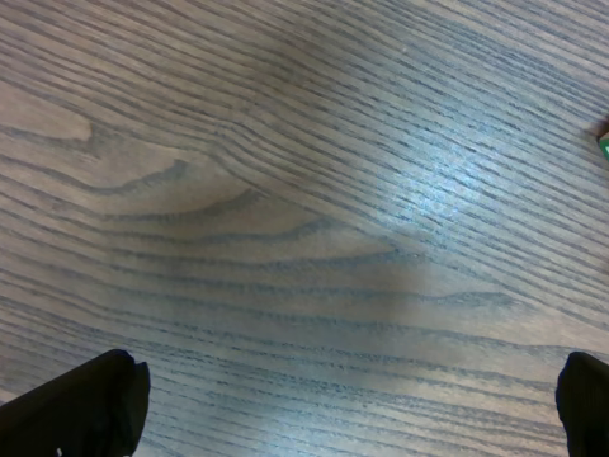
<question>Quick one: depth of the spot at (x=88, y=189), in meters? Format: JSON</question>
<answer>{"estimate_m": 0.173}</answer>
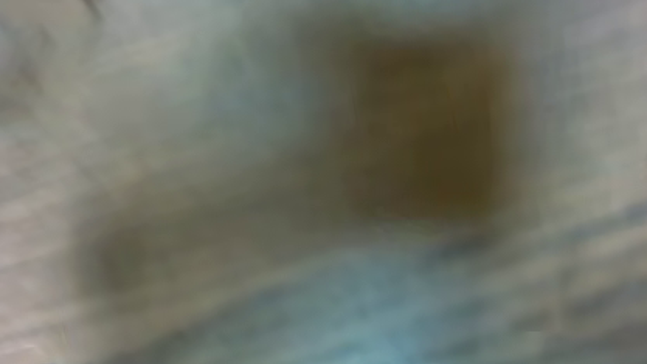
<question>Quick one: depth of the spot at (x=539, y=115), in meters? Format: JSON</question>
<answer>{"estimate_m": 0.099}</answer>
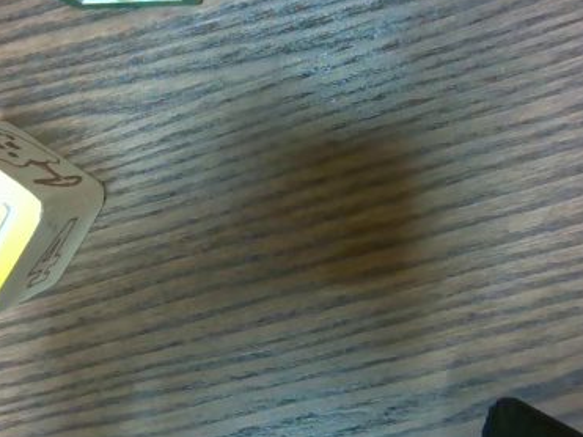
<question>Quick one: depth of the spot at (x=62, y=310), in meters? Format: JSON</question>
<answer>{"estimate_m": 0.121}</answer>
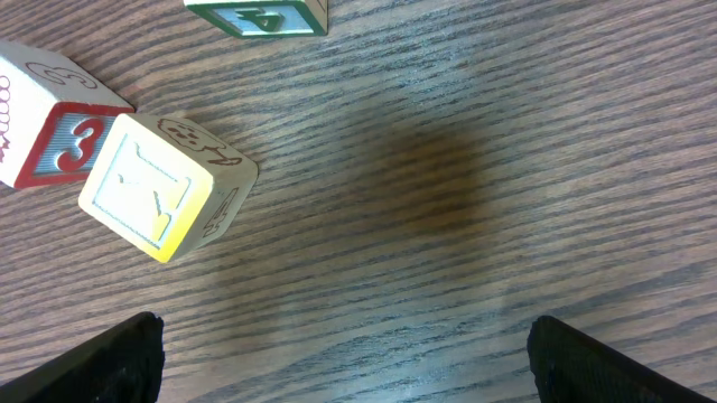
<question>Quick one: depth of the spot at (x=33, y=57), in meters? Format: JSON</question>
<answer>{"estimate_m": 0.106}</answer>
